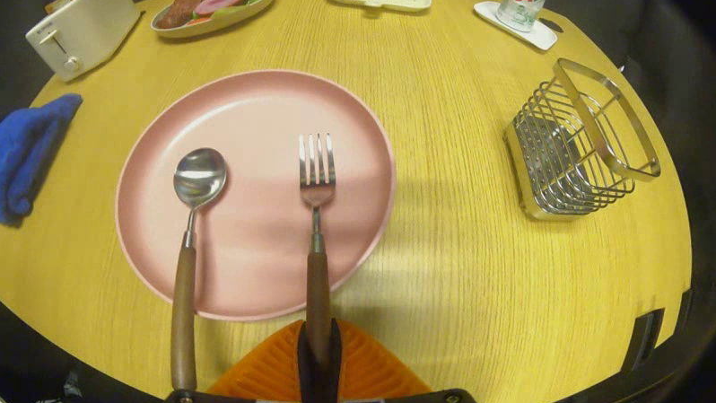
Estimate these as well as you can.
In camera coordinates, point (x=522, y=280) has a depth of 17.3 cm.
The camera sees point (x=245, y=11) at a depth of 28.9 cm.
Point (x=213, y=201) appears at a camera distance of 19.0 cm.
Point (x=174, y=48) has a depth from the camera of 28.5 cm.
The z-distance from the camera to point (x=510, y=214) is 19.3 cm.
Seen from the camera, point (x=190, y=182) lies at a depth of 18.2 cm.
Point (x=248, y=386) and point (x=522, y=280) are 17.9 cm apart.
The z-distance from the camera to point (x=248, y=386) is 7.6 cm.
